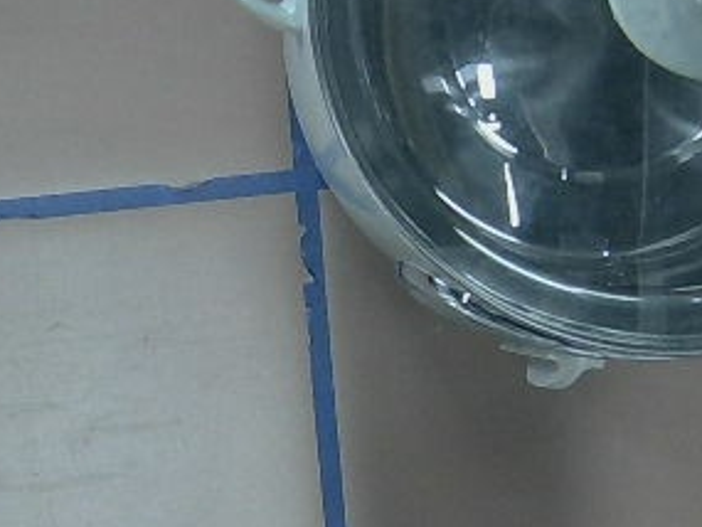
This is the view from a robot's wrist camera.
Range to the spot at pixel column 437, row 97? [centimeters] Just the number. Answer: 41.5
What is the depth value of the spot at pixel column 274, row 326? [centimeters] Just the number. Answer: 51.5
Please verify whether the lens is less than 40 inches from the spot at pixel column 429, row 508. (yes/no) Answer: yes
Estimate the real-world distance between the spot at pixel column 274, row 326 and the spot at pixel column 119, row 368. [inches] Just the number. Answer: 2.9
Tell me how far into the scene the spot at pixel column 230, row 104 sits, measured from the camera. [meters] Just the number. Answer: 0.504
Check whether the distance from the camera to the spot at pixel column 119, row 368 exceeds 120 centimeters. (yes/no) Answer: no
